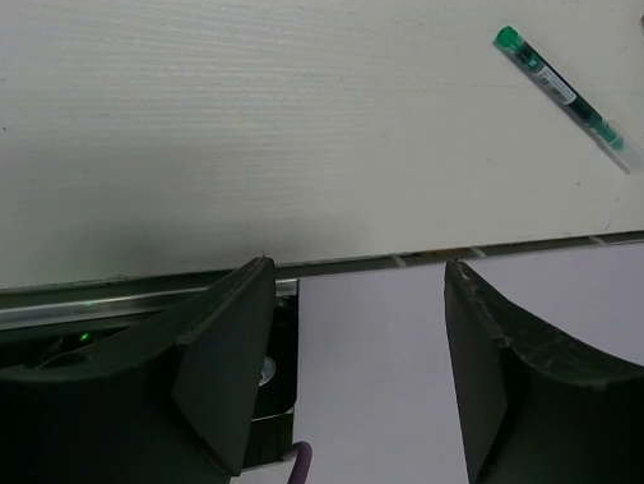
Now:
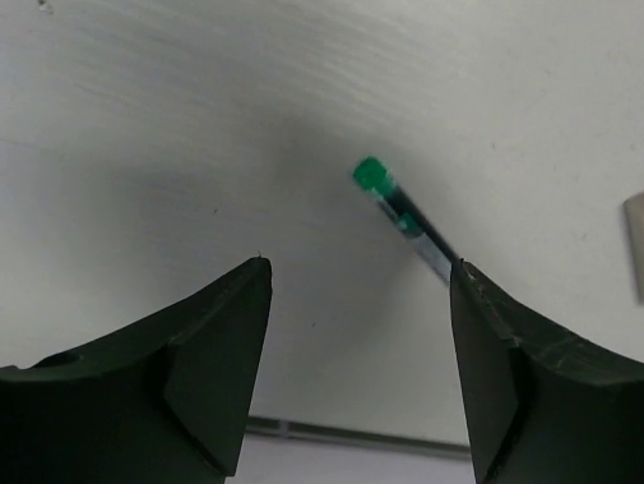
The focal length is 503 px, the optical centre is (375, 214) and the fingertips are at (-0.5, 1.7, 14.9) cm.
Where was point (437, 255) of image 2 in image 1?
[556, 79]
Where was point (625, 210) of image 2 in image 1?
[643, 23]
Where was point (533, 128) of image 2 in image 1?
out of view
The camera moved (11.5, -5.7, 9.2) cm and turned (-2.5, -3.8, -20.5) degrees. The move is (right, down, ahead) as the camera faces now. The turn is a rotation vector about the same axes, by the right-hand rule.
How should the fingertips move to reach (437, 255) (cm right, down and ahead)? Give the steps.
Match in image 1: (556, 79)
Lens distortion: small
Corrected for the turn = (556, 79) rotated by (2.5, 3.8, 20.5) degrees = (638, 133)
Parallax in x = 638 - 437 = 201 px
Pixels from centre = 638 - 375 = 263 px
Depth = (focal length * move right - pixels from centre * move ahead) / parallax = (503 * 11.5 - 263 * 9.2) / 201 = (5784.5 - 2419.6) / 201 = 3364.9 / 201 = 16.7 cm
Right of the camera = (x - centre x) * depth / focal length = (437 - 375) * 16.7 / 503 = 2.1 cm
Down from the camera = (y - centre y) * depth / focal length = (255 - 214) * 16.7 / 503 = 1.4 cm
Offset = (right, down, depth) - fingertips = (2.1, 1.4, 16.7) - (-0.5, 1.7, 14.9) = (2.6, -0.3, 1.8) cm
Is that point where the fingertips would close? maybe
